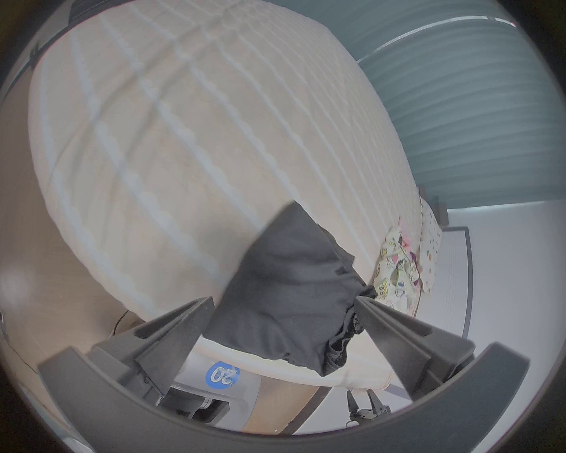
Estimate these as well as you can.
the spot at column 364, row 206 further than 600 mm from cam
no

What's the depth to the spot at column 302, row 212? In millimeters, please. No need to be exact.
208 mm

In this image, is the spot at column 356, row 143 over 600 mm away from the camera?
no

